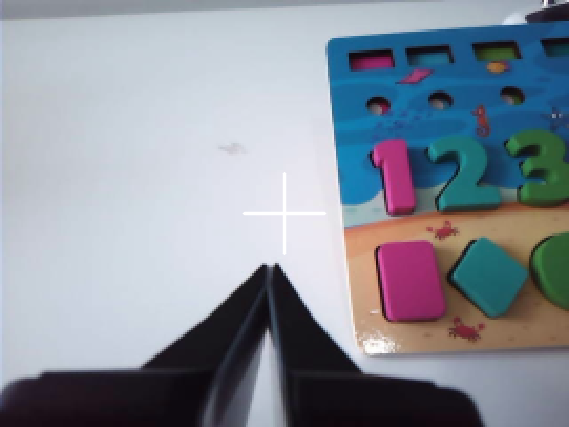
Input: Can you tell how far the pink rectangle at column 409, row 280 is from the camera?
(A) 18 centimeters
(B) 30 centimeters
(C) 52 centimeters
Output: A
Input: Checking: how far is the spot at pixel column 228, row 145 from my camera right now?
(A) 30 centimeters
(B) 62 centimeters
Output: A
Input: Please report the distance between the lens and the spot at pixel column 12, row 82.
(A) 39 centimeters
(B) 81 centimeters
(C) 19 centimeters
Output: A
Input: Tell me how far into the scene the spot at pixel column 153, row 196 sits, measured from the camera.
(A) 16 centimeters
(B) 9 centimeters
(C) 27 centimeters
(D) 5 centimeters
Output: C
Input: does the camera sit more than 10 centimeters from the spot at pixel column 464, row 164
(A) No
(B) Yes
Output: B
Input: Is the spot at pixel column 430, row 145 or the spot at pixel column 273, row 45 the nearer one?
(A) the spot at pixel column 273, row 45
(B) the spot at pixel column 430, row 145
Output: B
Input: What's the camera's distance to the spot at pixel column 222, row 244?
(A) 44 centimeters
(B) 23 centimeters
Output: B
